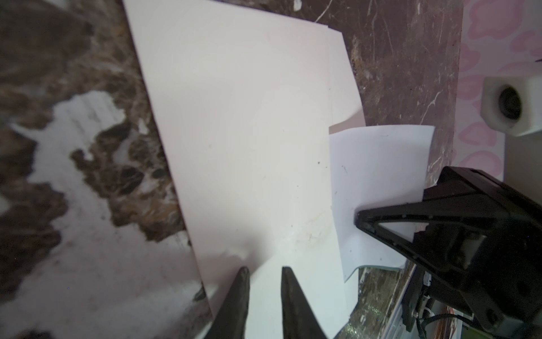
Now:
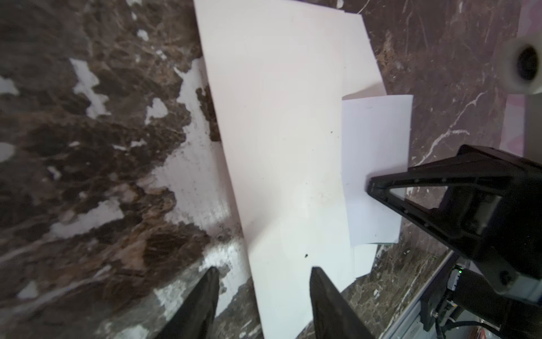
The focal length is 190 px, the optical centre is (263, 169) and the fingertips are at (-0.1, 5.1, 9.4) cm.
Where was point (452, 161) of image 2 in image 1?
[437, 193]
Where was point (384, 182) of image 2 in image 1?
[372, 216]
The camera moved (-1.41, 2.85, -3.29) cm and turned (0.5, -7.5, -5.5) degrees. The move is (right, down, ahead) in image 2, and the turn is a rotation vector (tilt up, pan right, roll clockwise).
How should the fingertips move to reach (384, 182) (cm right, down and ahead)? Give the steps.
Match in image 1: (372, 216)
Lens distortion: small
Without the rotation = (372, 216) rotated by (-0.5, 7.5, 5.5) degrees = (402, 234)
Disparity in y = 234 - 182 = 52 px
Pixels from centre = 234 - 169 = 65 px
Depth = (focal length × move down - pixels from centre × move ahead) / disparity = (190 × 2.85 - 65 × (-3.29)) / 52 = (541.5 - (-213.85)) / 52 = 755.35 / 52 = 14.5 cm
Right of the camera = (x - centre x) × depth / focal length = (384 - 263) × 14.5 / 190 = 9.2 cm
Down from the camera = (y - centre y) × depth / focal length = (182 - 169) × 14.5 / 190 = 1.0 cm
Offset = (right, down, depth) - fingertips = (9.2, 1.0, 14.5) - (-0.1, 5.1, 9.4) = (9.3, -4.1, 5.1) cm
Is that point where the fingertips would close? no
